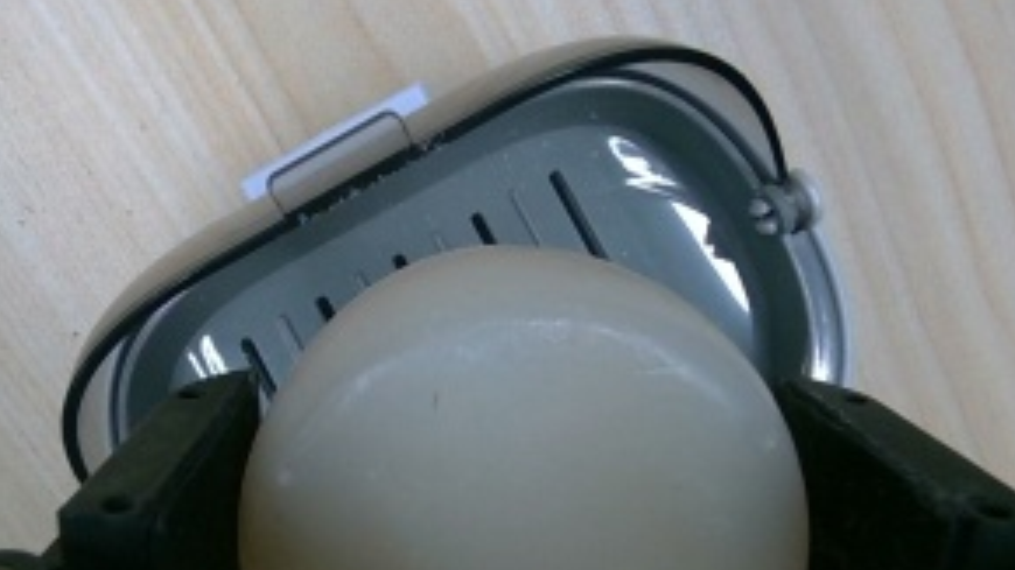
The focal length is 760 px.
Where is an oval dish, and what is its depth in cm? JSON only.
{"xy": [684, 183], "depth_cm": 13.7}
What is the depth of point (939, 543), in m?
0.067
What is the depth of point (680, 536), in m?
0.074
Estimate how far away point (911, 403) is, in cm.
18.8
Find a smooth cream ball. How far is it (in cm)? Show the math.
Location: (526, 519)
Edges: (243, 519), (806, 519)
Span in the image = 806 − 243 = 563 px
Actual span ≈ 5.9 cm
Distance from the camera = focal length × actual span ÷ span in the image = 760 × 5.9 ÷ 563 = 8.0 cm
